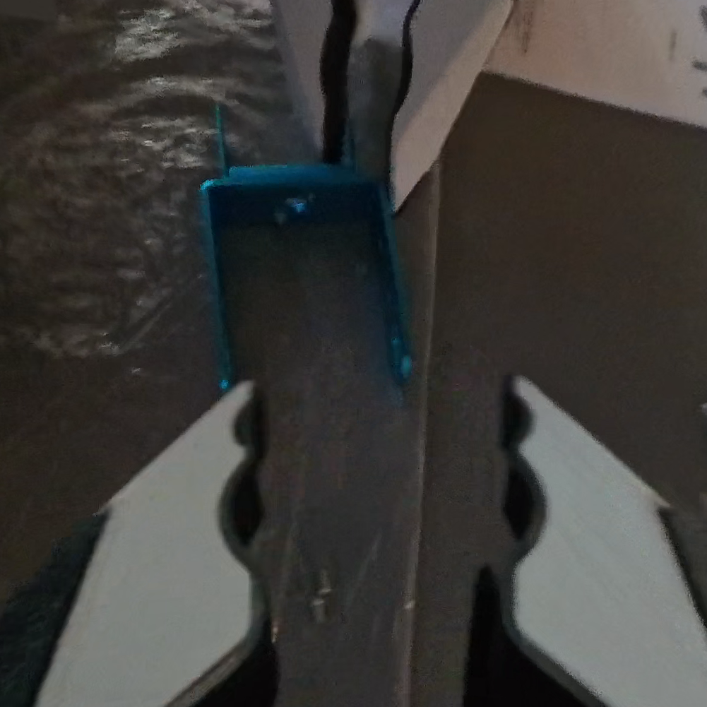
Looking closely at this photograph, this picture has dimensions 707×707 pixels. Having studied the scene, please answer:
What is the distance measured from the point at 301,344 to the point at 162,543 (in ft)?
0.39

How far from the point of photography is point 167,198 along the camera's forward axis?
0.21 m

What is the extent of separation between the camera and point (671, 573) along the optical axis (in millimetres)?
72

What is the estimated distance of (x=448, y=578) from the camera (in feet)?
0.58

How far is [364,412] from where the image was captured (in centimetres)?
19.3

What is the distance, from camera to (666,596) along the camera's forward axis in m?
0.07

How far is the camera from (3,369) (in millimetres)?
189

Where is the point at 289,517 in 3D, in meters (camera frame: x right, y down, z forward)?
(-0.020, 0.056, 0.181)

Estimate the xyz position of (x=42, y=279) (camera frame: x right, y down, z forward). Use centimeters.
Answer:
(-9.9, -2.0, 19.9)

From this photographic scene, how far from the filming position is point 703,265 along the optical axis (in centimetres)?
21.7

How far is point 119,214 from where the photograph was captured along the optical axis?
0.678 ft

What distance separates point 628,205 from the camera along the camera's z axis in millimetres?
222

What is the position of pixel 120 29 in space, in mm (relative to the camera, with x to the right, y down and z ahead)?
(-79, -108, 226)
